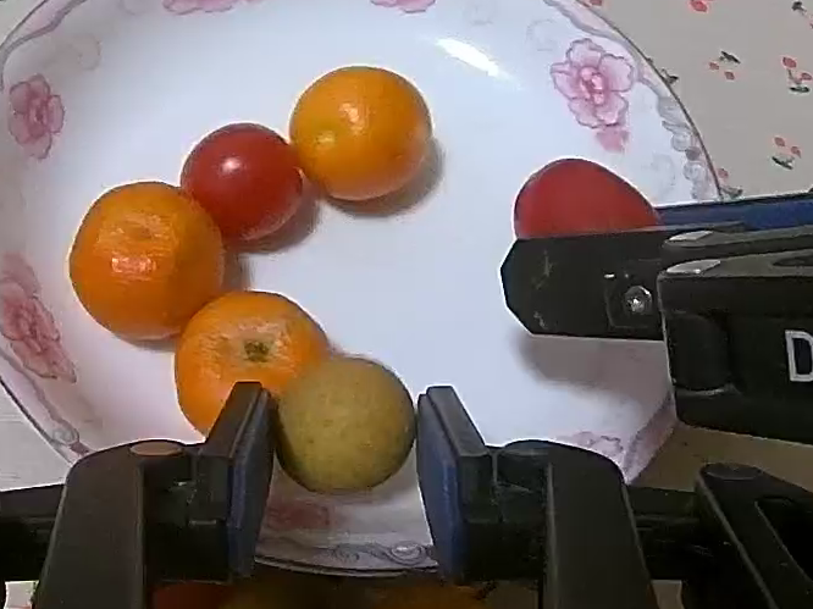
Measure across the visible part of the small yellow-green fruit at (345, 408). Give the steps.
True span ≈ 2.3 cm
Endpoints: (345, 355), (345, 493)
Span in the image = 493 - 355 = 138 px
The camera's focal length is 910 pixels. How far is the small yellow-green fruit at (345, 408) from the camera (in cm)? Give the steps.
Distance = focal length × true span / span in the image = 910 × 2.3 / 138 = 15.2 cm
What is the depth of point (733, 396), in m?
0.100
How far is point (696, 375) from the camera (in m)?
0.105
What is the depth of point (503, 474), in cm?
11.3
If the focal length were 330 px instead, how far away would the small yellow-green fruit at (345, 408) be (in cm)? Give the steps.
Distance = focal length × true span / span in the image = 330 × 2.3 / 138 = 5.5 cm
